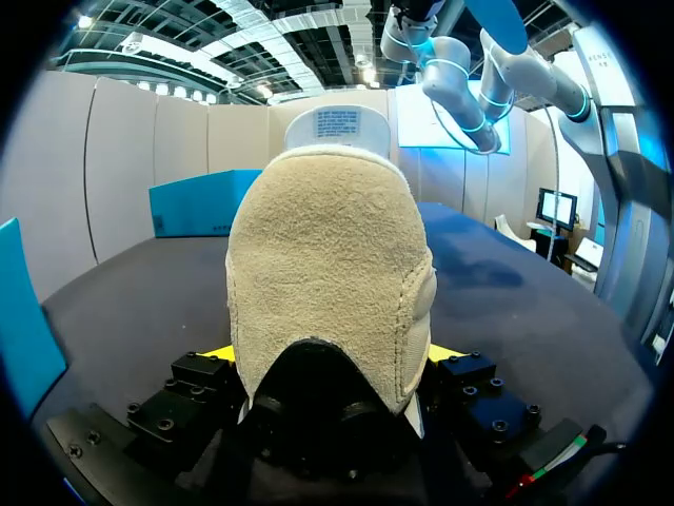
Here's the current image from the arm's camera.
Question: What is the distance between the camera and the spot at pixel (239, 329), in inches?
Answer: 2.5 inches.

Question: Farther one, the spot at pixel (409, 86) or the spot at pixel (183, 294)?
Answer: The spot at pixel (409, 86).

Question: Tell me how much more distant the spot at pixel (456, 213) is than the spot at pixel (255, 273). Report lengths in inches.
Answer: 26.3 inches.

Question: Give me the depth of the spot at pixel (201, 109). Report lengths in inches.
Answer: 67.8 inches.

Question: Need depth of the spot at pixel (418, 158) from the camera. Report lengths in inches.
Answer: 78.5 inches.

